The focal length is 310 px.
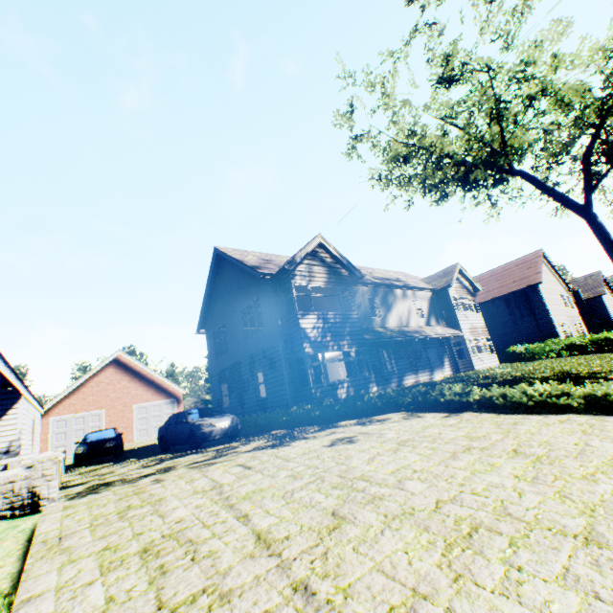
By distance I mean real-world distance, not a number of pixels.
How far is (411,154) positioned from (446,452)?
18252 millimetres

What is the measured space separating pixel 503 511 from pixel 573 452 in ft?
8.27

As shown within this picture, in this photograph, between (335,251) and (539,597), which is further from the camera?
(335,251)

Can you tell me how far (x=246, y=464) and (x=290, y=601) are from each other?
181 inches

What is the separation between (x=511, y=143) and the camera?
1705cm

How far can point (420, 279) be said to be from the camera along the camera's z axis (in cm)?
3014

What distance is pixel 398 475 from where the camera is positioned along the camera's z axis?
4938 mm

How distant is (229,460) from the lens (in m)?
7.50

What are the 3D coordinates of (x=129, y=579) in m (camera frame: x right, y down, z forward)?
(-1.80, 2.79, 3.12)

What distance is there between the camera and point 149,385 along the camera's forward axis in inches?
1085

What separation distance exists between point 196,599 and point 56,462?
5.62 m

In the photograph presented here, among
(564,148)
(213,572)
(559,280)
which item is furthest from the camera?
(559,280)

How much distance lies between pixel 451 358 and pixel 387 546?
74.5 feet

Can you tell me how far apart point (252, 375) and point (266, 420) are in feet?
11.3

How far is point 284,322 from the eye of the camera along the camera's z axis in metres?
15.5

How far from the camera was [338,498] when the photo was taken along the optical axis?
4.38 meters

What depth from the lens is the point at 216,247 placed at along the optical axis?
66.9 feet

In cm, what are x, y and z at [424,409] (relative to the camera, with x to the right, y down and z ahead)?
(404, 351, 1046)

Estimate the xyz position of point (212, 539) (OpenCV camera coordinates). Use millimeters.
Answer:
(-1142, 2822, 3709)

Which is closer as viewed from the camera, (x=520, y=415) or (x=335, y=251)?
(x=520, y=415)

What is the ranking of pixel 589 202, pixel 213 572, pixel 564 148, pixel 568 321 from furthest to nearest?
1. pixel 568 321
2. pixel 564 148
3. pixel 589 202
4. pixel 213 572

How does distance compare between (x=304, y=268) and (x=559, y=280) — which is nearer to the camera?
(x=304, y=268)

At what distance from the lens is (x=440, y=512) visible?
142 inches
